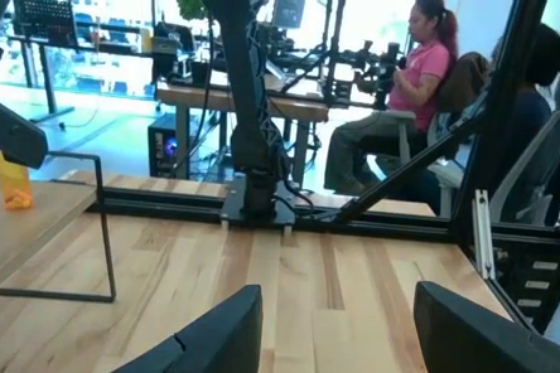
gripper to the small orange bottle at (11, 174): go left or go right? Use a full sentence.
Relative to my fingers, the small orange bottle at (11, 174) is on my left.
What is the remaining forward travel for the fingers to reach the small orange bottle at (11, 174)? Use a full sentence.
Moving straight along its axis, the tool tip reaches the level of the small orange bottle at (11, 174) after 24.6cm.
